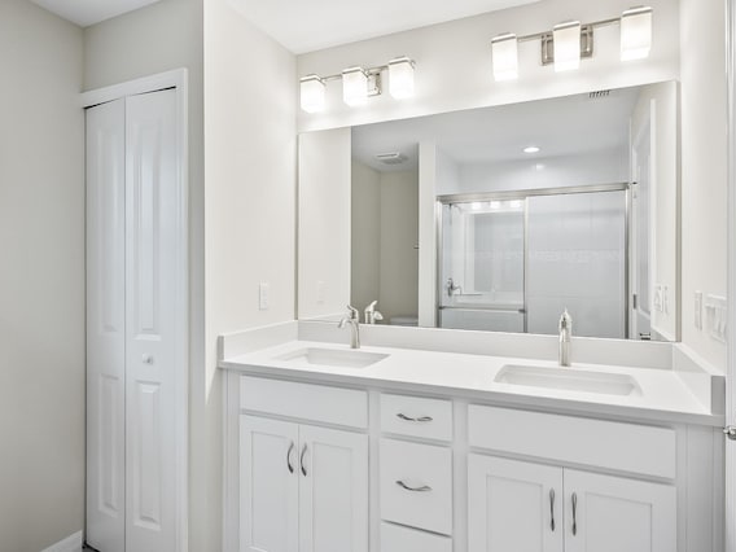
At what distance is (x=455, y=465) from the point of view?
1537 millimetres

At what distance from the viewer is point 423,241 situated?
2.22 m

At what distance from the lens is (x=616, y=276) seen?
1883mm

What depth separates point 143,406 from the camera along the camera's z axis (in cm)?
203

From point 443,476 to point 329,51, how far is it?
2.08m

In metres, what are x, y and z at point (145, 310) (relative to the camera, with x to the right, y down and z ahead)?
(-0.97, 0.15, 2.02)

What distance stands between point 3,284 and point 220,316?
0.88 meters

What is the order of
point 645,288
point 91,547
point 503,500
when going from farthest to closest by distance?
point 91,547 → point 645,288 → point 503,500

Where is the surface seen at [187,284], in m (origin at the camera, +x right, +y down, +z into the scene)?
(-0.75, 0.03, 1.90)

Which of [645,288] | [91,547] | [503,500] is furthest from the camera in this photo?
[91,547]

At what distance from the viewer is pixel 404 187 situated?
89.5 inches

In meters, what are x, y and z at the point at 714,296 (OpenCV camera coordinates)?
(1.01, 0.06, 1.33)

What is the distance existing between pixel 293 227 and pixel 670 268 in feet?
5.63

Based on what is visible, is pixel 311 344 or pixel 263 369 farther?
pixel 311 344

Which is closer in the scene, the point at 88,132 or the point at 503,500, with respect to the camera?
the point at 503,500

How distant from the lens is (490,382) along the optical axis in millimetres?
1583

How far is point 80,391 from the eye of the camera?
219 centimetres

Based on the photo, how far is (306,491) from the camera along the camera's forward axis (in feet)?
5.83

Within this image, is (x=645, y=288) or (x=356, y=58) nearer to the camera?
(x=645, y=288)

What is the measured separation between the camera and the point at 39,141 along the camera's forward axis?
6.63 feet

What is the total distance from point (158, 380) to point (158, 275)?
1.49 feet

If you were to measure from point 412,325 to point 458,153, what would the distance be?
85cm

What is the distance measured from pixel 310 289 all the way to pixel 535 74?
4.83ft
